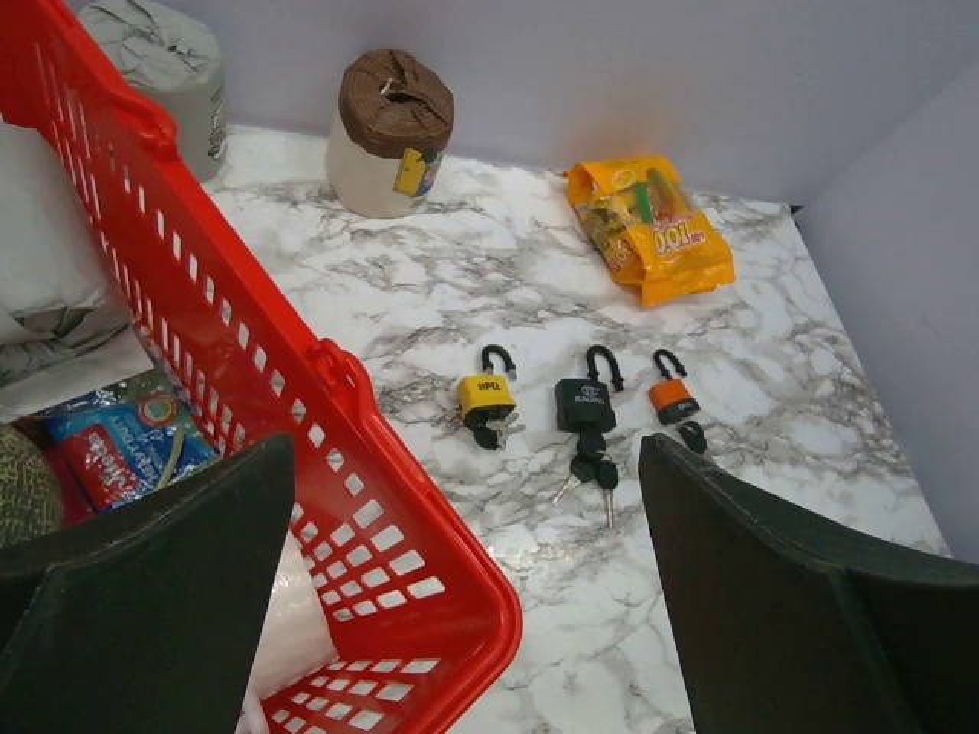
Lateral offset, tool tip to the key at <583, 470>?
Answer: Right by 93 millimeters.
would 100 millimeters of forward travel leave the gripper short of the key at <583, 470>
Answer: Yes.
